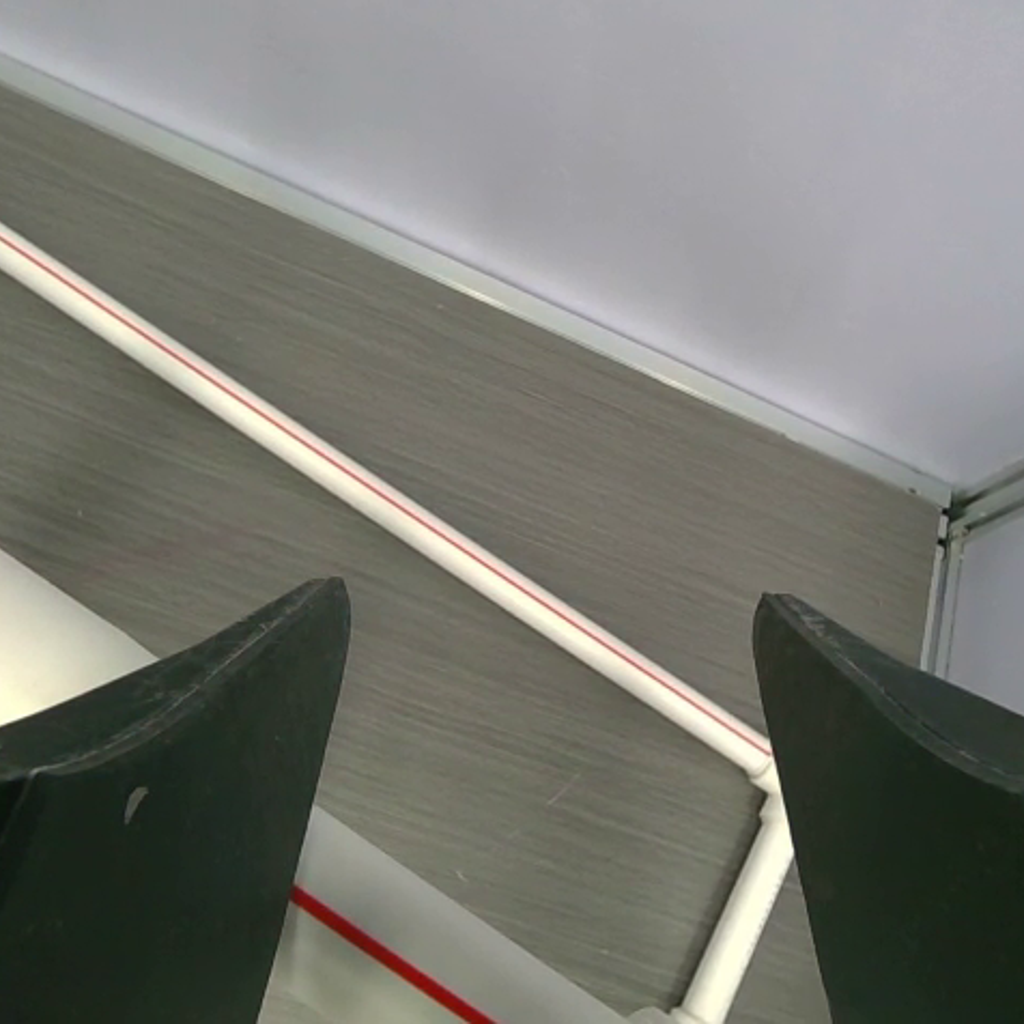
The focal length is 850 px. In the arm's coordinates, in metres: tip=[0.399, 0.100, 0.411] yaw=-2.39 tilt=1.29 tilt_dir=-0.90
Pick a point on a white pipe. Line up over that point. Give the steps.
White pipe: at (741, 926)
Going straight down, the gripper lands at: (376, 789)
Offset right in the image ≈ 0.225 m
Offset up in the image ≈ -0.074 m
Image right, in the arm's axes = (cos(yaw), sin(yaw)) = (cos(-2.39), sin(-2.39)) = (-0.731, -0.683)
Image up, in the arm's axes = (-sin(yaw), cos(yaw)) = (0.683, -0.731)
Move = offset right × image right + offset up × image up = 0.225 × (-0.731, -0.683) + (-0.074) × (0.683, -0.731) = (-0.215, -0.100) m
Goal = tip + move = (0.399, 0.100) + (-0.215, -0.100) = (0.184, 0.000) m
Distance to move = √((-0.215)² + (-0.100)²) = 0.237 m
Lined up before moving (within 0.02 m)? 0.237 ≥ 0.02, so no
